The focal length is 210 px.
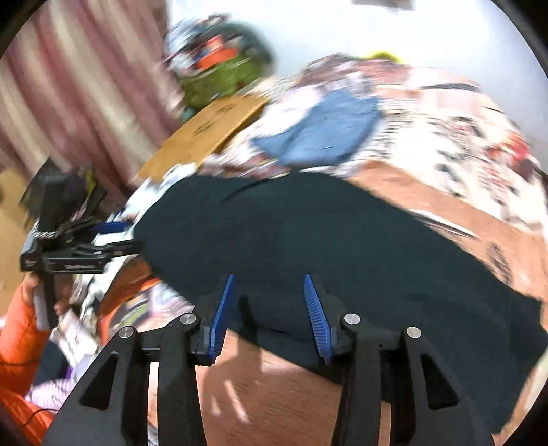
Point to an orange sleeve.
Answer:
(20, 319)

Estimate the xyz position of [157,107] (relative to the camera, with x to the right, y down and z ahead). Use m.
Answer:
(-0.856, -0.929, 1.279)

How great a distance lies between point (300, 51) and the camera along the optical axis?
1120mm

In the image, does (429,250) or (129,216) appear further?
(129,216)

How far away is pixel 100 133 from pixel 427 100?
173.4 centimetres

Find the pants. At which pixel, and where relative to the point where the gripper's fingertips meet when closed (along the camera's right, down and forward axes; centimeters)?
(325, 247), offset (5.2, -1.8, 6.1)

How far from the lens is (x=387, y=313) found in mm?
133

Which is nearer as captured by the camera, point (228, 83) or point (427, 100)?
point (427, 100)

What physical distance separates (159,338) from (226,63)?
1589 mm

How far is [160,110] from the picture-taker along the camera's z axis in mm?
1305

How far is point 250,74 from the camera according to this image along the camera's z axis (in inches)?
51.56

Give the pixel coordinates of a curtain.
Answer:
(69, 85)

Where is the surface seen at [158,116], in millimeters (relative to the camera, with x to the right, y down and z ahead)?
(-850, -859, 1310)

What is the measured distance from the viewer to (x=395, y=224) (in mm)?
187

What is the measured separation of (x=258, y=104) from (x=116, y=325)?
0.766 metres

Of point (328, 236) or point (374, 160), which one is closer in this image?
point (328, 236)

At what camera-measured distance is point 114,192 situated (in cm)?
126.1

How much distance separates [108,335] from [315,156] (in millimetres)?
418

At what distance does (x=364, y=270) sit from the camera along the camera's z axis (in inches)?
6.44

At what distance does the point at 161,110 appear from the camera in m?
1.313
